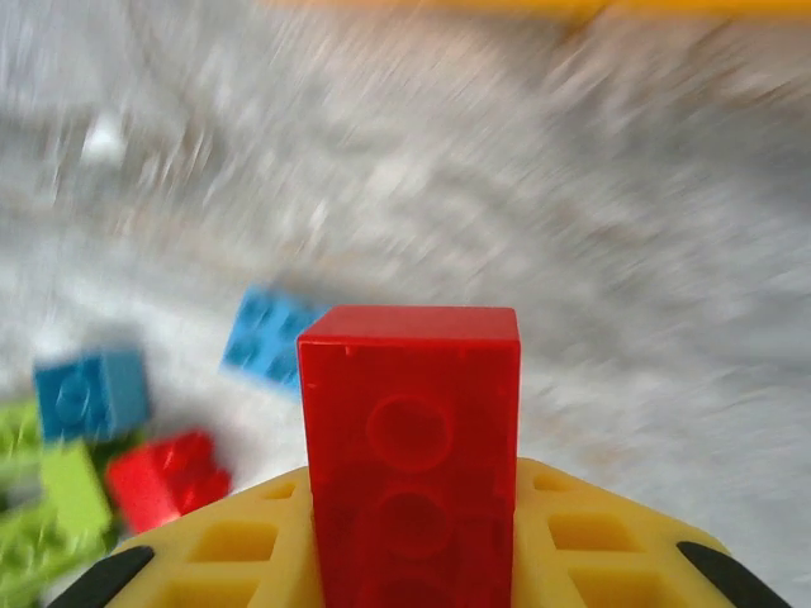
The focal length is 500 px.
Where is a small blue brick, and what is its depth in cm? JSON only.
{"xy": [91, 395], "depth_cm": 18.8}
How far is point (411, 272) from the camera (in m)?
0.189
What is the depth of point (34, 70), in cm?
22.1
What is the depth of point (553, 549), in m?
0.062
